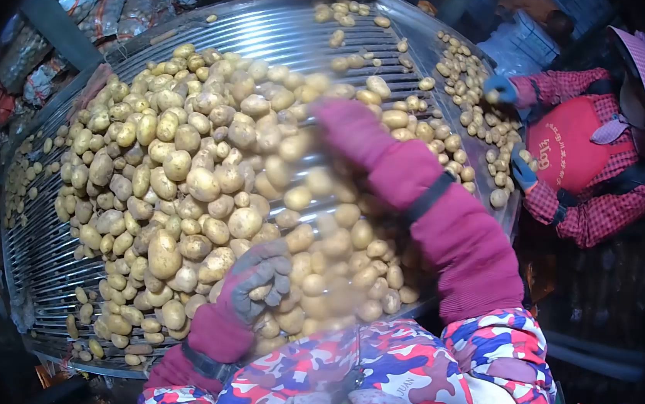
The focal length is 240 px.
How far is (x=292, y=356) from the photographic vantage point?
0.23 m

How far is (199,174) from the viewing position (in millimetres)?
347

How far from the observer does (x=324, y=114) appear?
35.3 cm

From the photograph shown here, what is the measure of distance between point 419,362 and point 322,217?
34.5 cm

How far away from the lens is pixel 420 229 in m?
0.29

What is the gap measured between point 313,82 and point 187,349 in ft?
1.92

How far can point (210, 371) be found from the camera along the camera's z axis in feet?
0.85

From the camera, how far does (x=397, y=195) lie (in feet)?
1.00

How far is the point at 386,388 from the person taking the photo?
12.9 cm

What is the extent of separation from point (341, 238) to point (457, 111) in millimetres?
521

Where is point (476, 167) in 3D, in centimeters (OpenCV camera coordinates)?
(45.5, -10.2, 58.8)

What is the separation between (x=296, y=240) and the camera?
0.43m

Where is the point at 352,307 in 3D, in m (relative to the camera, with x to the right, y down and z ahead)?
(0.058, 0.205, 0.429)

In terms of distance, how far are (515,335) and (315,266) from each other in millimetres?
344

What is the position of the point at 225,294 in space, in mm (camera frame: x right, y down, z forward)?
(-141, 134, 306)

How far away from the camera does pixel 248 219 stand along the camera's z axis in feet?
1.30

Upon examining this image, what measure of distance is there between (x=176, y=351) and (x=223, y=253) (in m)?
0.20

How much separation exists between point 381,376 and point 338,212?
338 mm
